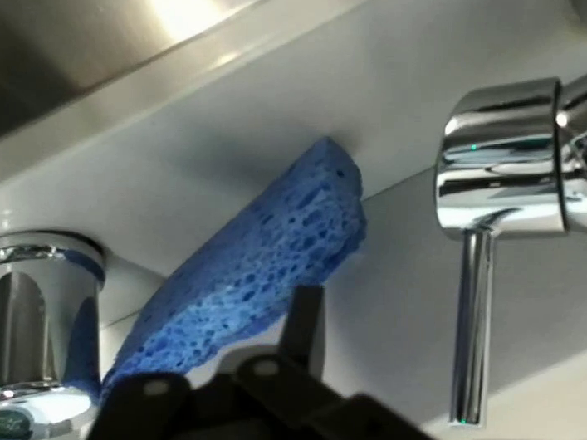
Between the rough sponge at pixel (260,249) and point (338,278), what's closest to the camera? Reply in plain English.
That would be the rough sponge at pixel (260,249).

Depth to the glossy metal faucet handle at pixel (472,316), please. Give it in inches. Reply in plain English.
About 6.7 inches from the camera.

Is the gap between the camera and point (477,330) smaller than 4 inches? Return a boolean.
false

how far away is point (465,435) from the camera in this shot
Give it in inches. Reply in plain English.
8.9 inches or so.

